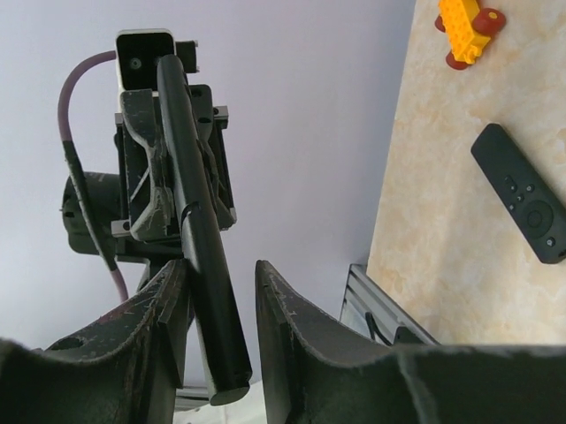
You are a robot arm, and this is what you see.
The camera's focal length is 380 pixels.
**Question:** Along the direction of approach, how far does the black remote control at (550, 229) lie ahead of the tips? I need it in m.
**Answer:** 0.107 m

**Question:** Give the lateral move that would center the gripper on the black remote control at (550, 229). I need it in m.
**Answer:** right by 0.261 m

